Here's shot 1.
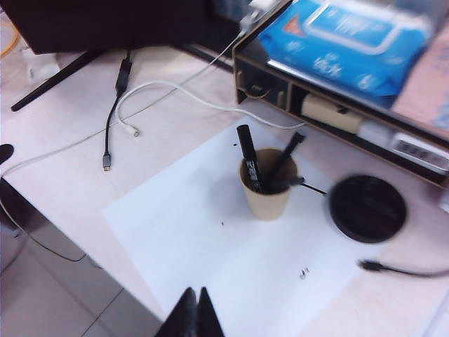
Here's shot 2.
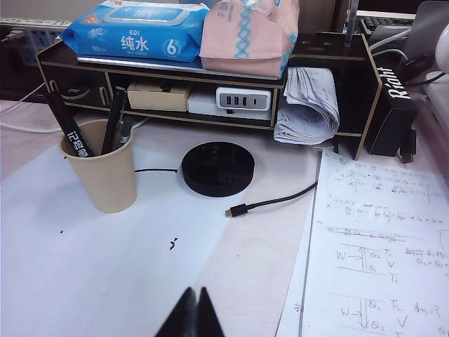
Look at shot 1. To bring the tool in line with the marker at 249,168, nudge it right.
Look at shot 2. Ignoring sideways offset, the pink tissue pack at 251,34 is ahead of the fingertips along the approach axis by 14 inches.
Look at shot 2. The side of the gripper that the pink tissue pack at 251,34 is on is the right.
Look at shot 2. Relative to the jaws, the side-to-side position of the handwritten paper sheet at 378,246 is 7 inches right.
